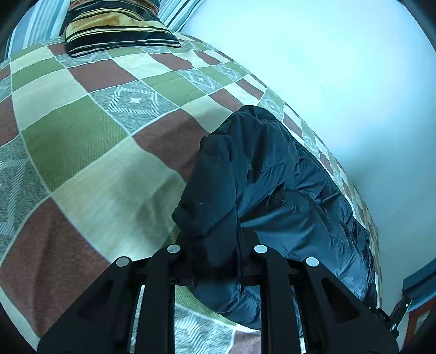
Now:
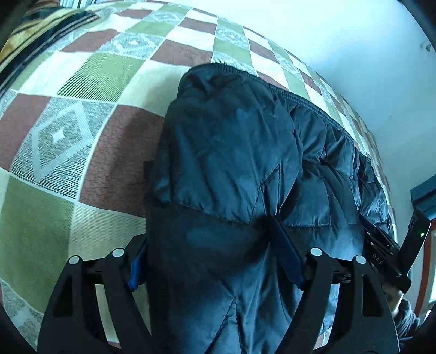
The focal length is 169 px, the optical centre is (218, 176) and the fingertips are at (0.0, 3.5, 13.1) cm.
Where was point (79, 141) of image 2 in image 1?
[148, 110]
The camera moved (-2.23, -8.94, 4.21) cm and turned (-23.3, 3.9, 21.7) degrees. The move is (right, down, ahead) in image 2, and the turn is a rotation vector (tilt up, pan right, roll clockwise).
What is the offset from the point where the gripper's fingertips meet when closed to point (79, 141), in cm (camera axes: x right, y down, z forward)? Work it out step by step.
In image 1: (148, 110)
Lens distortion: significant, but it mostly cancels in the depth
Corrected for the turn = (148, 110) rotated by (23.3, -3.9, -21.7) degrees = (73, 55)
Shift in y = 55 - 141 = -86 px
Pixels from centre = 55 - 176 = -121 px
Depth = (focal length · move down - pixels from centre · move ahead) / shift = (169 · (-8.94) - (-121) · 4.21) / (-86) = (-1510.86 - (-509.41)) / (-86) = -1001.45 / (-86) = 11.6 cm
Right of the camera ≈ -13.1 cm
Down from the camera ≈ -3.3 cm
From the fingertips = (right, down, depth) - fingertips = (-13.1, -3.3, 11.6) - (0.0, 3.5, 13.1) = (-13.1, -6.8, -1.5) cm
If I closed now, would that point be between the fingertips? no
